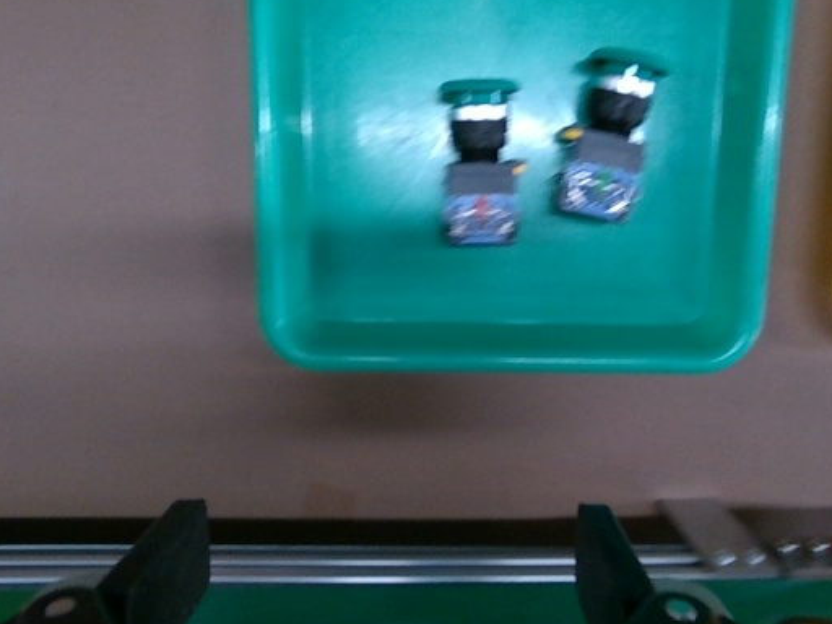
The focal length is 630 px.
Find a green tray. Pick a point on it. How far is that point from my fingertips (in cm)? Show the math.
Where the fingertips would meet: pixel (398, 520), depth ≈ 16.4 cm
Green tray: pixel (382, 0), depth ≈ 31.1 cm
Ahead = object depth - fingertip depth = 31.1 - 16.4 = 14.7 cm
Right of the fingertips ≈ -1.7 cm
Down from the fingertips ≈ -20.4 cm
Total distance = √(ahead² + right² + down²) = √(14.7² + (-1.7)² + (-20.4)²) = 25.2 cm
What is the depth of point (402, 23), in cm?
31.3
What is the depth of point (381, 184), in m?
0.327
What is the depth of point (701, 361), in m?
0.318
